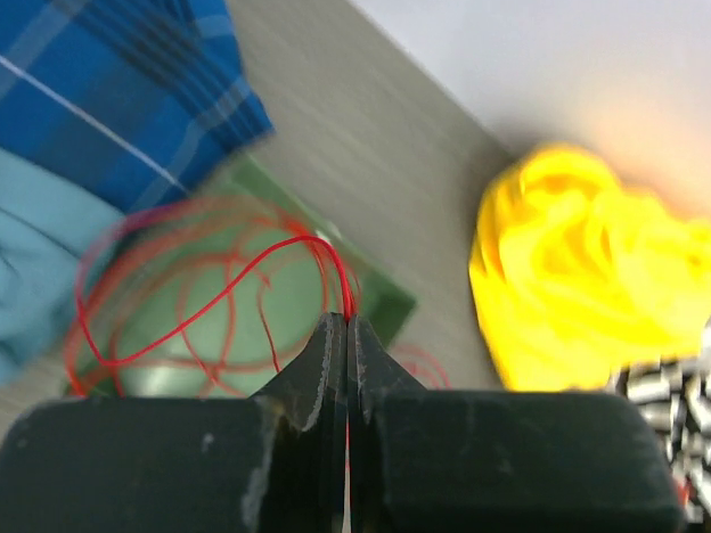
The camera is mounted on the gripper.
The z-distance from the camera to point (7,305) is 24.6 centimeters.
From the lens, point (397,39) is about 42.9 centimeters away.
The distance from point (397,39) to point (303,99) is 11.8 centimeters.
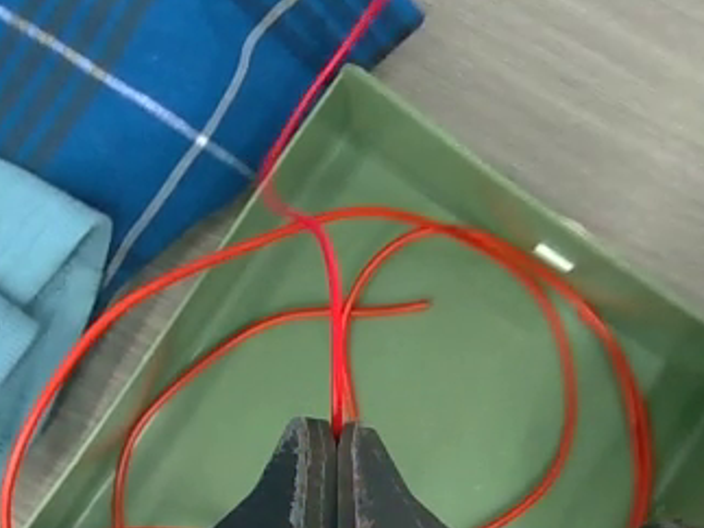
The z-distance from the camera to point (524,494) is 31.2 centimeters.
From the lens, point (624,363) is about 31.8 centimeters away.
The distance from point (375,3) to point (419,171) is 5.8 centimeters.
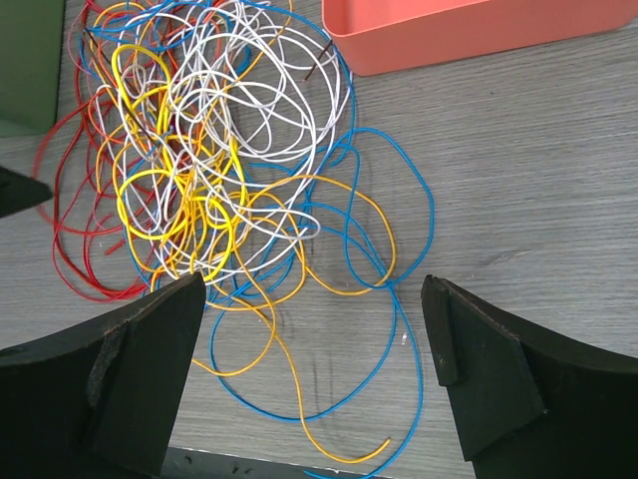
The z-distance from the camera to point (451,104) is 26.6 centimeters.
From the lens, point (478,99) is about 26.0 centimeters away.
The distance from point (600,64) to point (451,104) is 8.9 centimeters.
